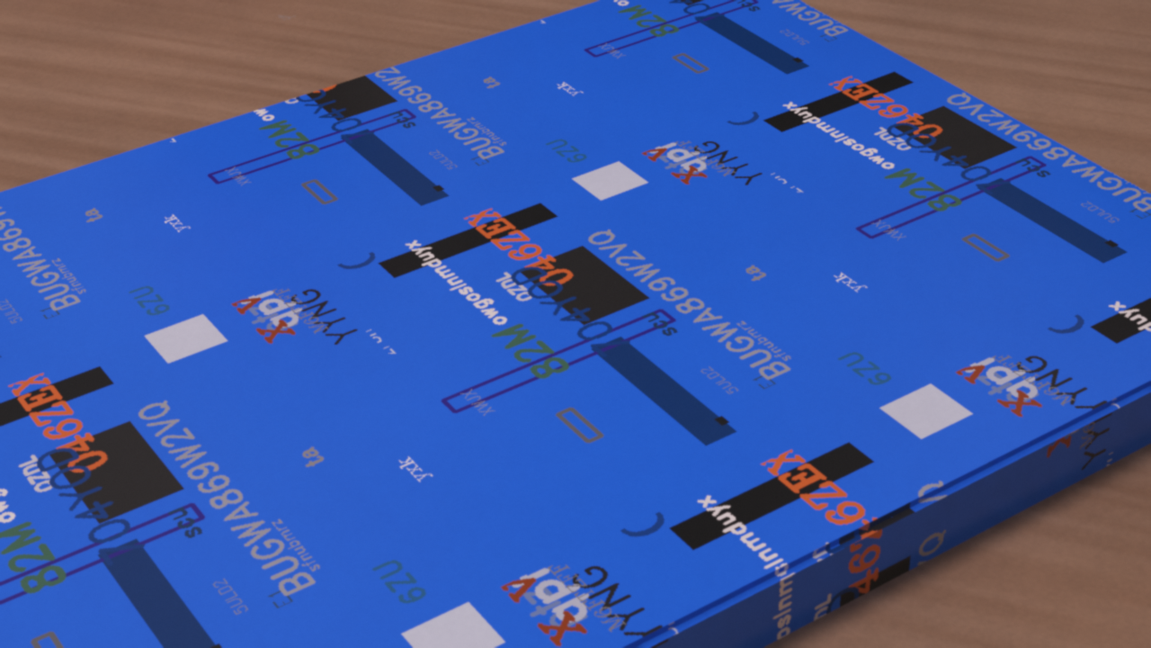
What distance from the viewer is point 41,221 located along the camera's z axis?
30.1 cm

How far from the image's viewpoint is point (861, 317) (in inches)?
10.83

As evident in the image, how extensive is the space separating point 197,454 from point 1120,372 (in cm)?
12.5

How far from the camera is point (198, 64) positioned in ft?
1.204

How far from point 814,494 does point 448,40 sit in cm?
16.0

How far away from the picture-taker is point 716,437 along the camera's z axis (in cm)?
25.3

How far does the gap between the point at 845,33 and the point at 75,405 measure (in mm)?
158

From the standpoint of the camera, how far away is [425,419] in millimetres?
258

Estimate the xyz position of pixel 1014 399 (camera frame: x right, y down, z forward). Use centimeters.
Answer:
(5.9, 1.0, 25.9)

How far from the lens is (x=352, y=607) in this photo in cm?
22.9

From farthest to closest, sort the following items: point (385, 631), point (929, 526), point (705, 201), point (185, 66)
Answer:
1. point (185, 66)
2. point (705, 201)
3. point (929, 526)
4. point (385, 631)

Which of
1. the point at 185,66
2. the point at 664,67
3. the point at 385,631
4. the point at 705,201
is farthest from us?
the point at 185,66

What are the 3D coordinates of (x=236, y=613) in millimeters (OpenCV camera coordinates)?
(-40, 34, 228)

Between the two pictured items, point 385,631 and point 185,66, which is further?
point 185,66

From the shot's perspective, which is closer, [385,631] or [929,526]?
[385,631]

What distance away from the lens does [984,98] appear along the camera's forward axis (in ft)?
1.146

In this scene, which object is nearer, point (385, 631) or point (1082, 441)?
point (385, 631)

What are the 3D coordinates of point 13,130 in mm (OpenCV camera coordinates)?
(-101, -35, 348)

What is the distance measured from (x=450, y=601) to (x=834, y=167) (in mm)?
114

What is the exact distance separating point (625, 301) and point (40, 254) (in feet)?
0.295

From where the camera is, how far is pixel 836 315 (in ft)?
0.904

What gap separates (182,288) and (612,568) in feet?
0.290

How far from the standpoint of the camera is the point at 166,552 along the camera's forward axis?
23.7 centimetres
